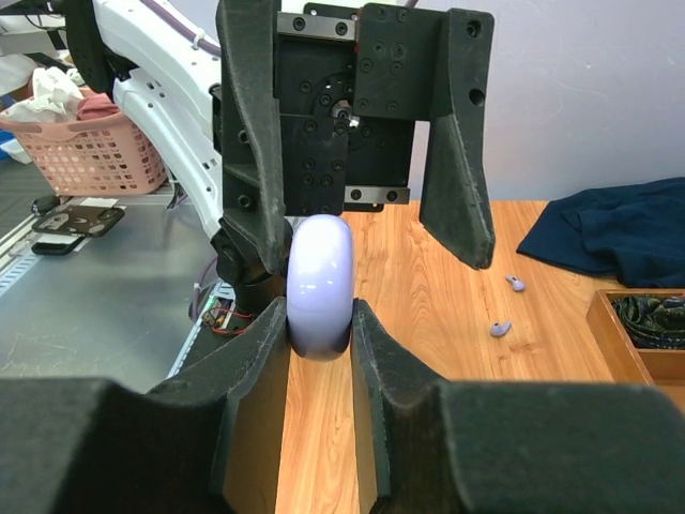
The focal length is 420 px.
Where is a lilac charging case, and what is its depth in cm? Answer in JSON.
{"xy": [319, 295], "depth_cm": 11.8}
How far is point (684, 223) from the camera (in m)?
0.603
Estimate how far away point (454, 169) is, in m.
0.170
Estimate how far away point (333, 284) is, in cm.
11.9
